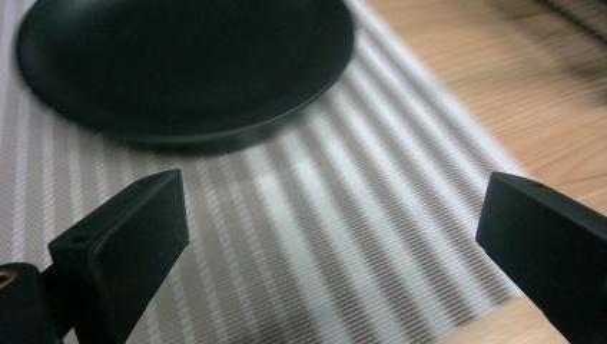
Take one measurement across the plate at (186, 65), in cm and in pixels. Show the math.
Actual size ~ 17.3 cm
Edge pixels: (23, 77), (338, 77)
Size in pixels = 338 - 23 = 315 px
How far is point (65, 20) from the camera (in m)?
0.207
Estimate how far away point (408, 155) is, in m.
0.186
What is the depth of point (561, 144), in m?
0.199
